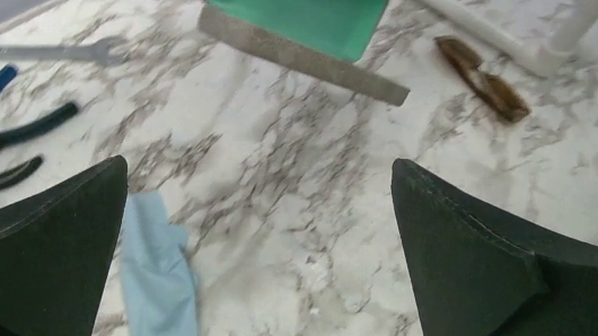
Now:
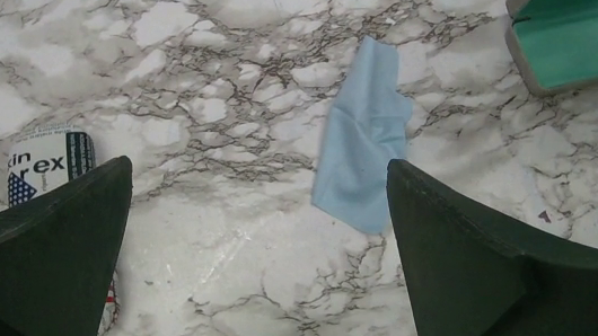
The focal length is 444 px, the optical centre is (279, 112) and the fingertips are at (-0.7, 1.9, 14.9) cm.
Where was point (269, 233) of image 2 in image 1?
out of view
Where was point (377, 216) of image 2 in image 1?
[189, 331]
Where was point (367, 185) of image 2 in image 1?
[171, 311]
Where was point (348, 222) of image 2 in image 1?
out of view
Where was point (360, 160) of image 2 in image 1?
[157, 294]
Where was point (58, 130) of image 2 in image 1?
out of view
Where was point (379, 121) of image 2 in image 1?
[163, 254]
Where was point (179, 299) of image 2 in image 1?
out of view
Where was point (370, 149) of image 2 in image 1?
[160, 281]
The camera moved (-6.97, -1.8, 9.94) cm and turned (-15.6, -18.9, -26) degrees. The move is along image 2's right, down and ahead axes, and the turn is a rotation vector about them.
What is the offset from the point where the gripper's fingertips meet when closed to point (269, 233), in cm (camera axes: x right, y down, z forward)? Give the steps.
Same point in image 1: out of view, so can't triangulate
Estimated depth ~ 33.0 cm
Right of the camera = (x - centre x) * depth / focal length = (269 - 279) * 33.0 / 444 = -0.7 cm
Down from the camera = (y - centre y) * depth / focal length = (233 - 112) * 33.0 / 444 = 9.0 cm
Offset = (right, down, depth) - fingertips = (-0.7, 9.0, 33.0) - (-0.7, 1.9, 14.9) = (0.0, 7.1, 18.1) cm
Between the fingers? no
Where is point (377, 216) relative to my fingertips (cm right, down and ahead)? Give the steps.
Same point in image 1: (189, 331)
Lens distortion: small
With the camera's turn undone = (189, 331) rotated by (15.6, 18.9, 26) degrees = (282, 171)
Shift in x = 282 - 377 = -95 px
Pixels from centre = 282 - 279 = 3 px
Depth = (focal length * move right - pixels from centre * move ahead) / shift = (444 * (-6.97) - 3 * 9.94) / (-95) = (-3094.68 - 29.82) / (-95) = -3124.5 / (-95) = 32.9 cm
Right of the camera = (x - centre x) * depth / focal length = (377 - 279) * 32.9 / 444 = 7.3 cm
Down from the camera = (y - centre y) * depth / focal length = (216 - 112) * 32.9 / 444 = 7.7 cm
Offset = (right, down, depth) - fingertips = (7.3, 7.7, 32.9) - (-0.7, 1.9, 14.9) = (8.0, 5.8, 18.0) cm
Between the fingers? no
